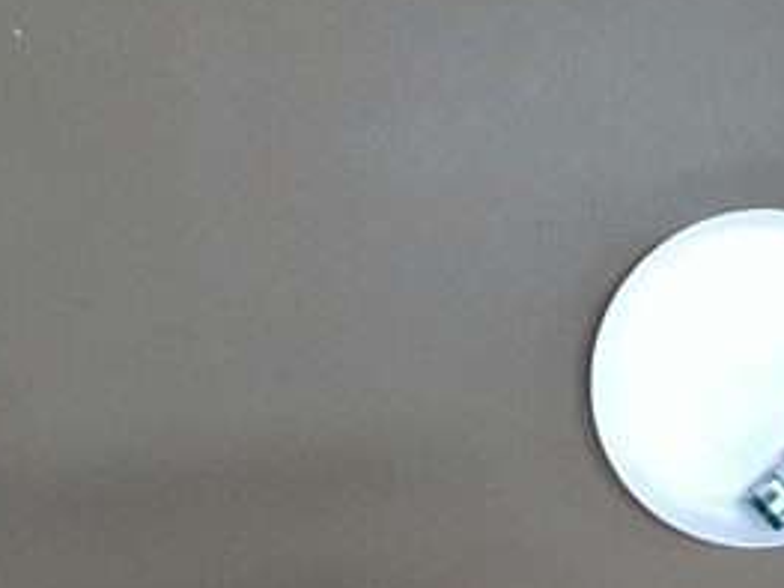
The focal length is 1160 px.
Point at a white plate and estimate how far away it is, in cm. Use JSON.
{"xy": [758, 320], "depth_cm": 63.5}
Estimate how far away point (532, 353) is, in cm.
64.3
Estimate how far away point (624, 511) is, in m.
0.653
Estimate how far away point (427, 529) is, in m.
0.654
